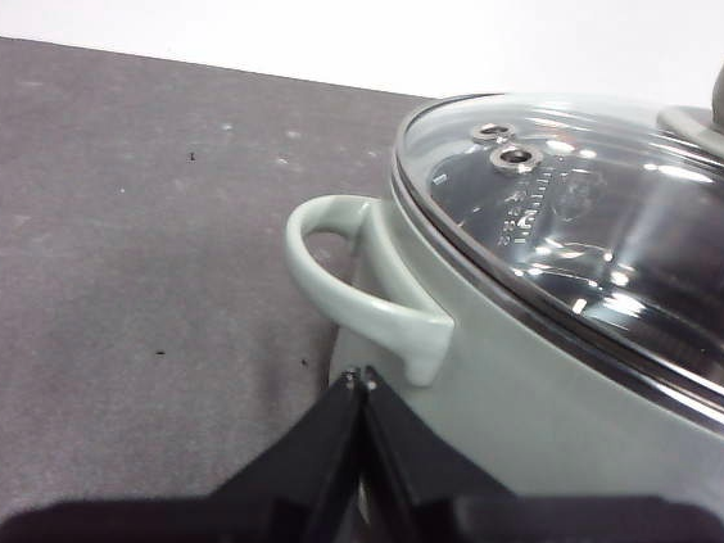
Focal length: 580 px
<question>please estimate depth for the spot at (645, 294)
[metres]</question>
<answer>0.310 m</answer>
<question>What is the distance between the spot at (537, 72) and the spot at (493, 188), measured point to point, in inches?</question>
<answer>25.1 in</answer>
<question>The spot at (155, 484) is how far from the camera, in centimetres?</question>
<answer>23.6 cm</answer>
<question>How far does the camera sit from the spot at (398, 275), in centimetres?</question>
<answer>18.8 cm</answer>
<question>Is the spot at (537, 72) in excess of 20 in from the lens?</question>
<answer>yes</answer>
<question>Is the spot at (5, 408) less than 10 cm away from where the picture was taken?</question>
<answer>no</answer>
